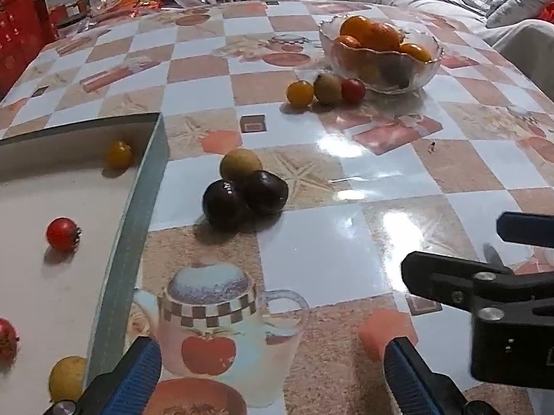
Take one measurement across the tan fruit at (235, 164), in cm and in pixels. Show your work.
Real span ≈ 2.4 cm
Edges: (220, 171), (256, 155)
Span in pixels = √((256 - 220)² + (171 - 155)²) = 39 px
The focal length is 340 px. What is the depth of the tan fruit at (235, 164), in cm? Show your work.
Distance from the camera = focal length × real span / span in pixels = 340 × 2.4 / 39 = 20.9 cm
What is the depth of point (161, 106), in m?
0.27
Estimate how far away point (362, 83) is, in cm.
26.5
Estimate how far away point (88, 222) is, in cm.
19.4
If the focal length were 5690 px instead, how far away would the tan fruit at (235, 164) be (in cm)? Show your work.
Distance from the camera = focal length × real span / span in pixels = 5690 × 2.4 / 39 = 350.2 cm
